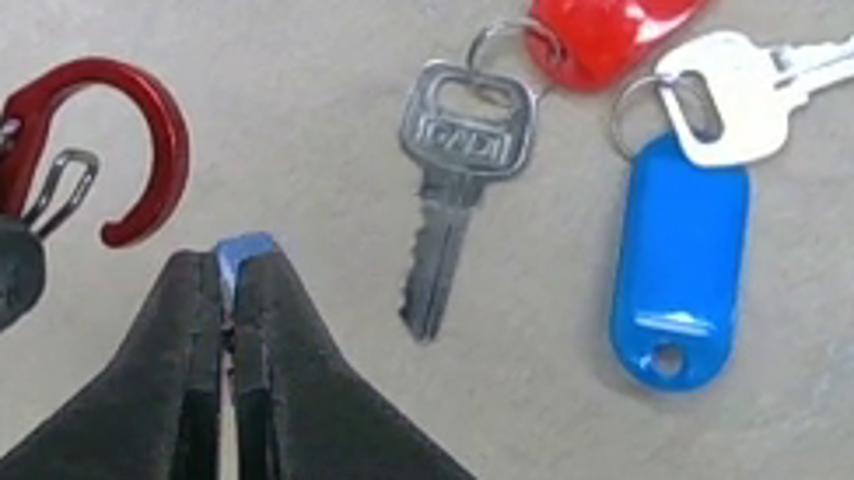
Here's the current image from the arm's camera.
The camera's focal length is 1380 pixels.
Q1. A graduated filter darkens the photo progressively toward its bottom edge. Which of the blue tag at pixel <673, 327> or the silver key at pixel <470, 120> gets darkened more?
A1. The blue tag.

Q2. Starting from the centre of the picture, which direction leads away from the blue tag at pixel <673, 327>, left or right?
A2. Left.

Q3. If a vertical crop line were drawn between the silver key at pixel <470, 120> and the blue tag at pixel <673, 327>, which side, left or right, should you keep to retain the blue tag at pixel <673, 327>?
A3. Right.

